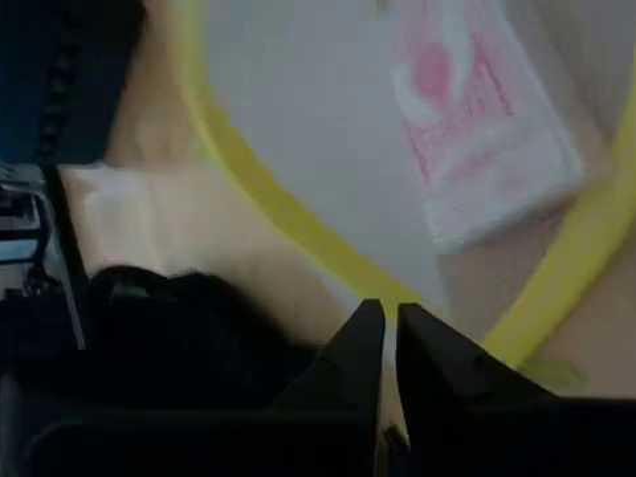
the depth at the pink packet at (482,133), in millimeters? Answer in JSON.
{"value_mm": 171}
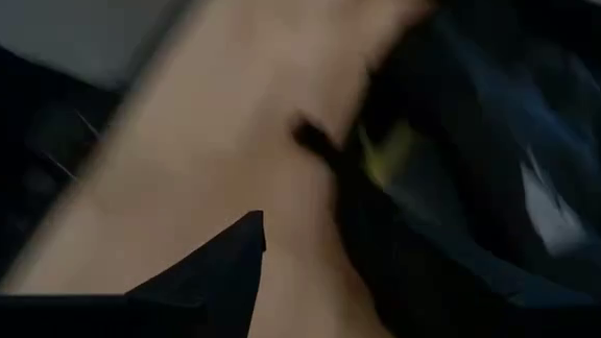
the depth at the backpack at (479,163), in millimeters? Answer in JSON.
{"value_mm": 215}
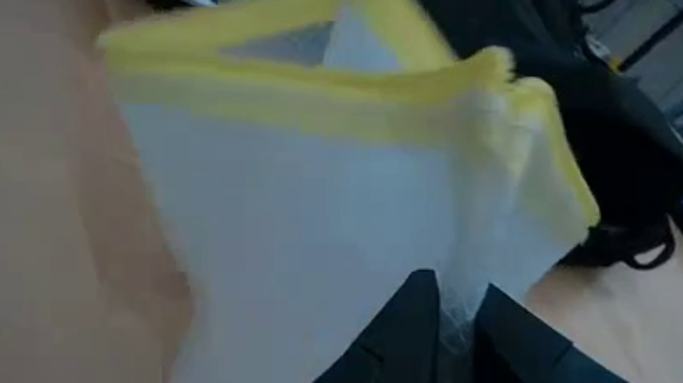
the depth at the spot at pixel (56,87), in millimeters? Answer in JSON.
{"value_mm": 321}
